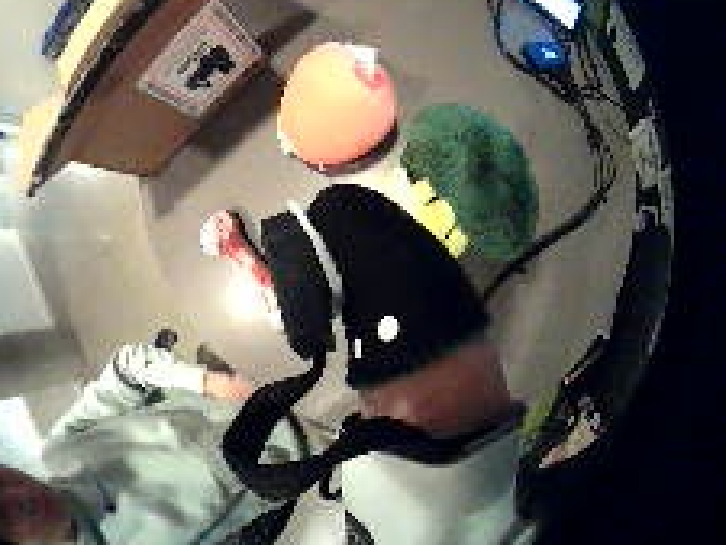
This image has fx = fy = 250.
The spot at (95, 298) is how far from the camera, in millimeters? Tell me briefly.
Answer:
The distance from the camera to the spot at (95, 298) is 1298 millimeters.
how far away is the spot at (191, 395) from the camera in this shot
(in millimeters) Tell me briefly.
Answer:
The estimated depth of the spot at (191, 395) from the camera is 483 millimeters.
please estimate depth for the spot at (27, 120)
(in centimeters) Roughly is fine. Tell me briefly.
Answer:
The estimated depth of the spot at (27, 120) from the camera is 9 centimeters.
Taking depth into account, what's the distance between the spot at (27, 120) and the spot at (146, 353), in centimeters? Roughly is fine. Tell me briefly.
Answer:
The distance of the spot at (27, 120) from the spot at (146, 353) is about 55 centimeters.
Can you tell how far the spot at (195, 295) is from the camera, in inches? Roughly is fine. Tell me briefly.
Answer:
From the viewpoint of this photo, the spot at (195, 295) is 13 inches away.
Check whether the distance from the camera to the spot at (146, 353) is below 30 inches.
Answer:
Yes
